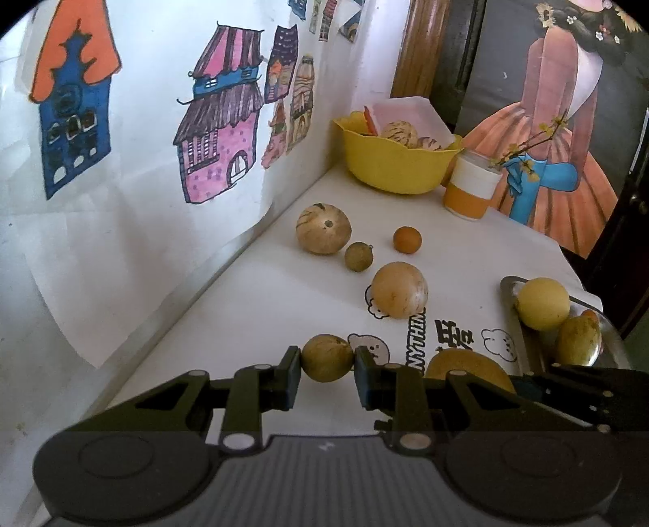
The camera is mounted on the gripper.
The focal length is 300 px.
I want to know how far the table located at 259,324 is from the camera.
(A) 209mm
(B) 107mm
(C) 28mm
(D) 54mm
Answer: A
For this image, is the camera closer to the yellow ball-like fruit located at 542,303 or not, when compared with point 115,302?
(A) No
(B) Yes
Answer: A
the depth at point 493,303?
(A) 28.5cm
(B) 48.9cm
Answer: A
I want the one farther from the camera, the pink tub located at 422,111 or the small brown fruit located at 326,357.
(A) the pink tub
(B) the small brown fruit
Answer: A
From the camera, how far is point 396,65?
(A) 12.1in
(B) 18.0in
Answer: B
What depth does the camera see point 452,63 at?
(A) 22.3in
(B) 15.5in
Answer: A
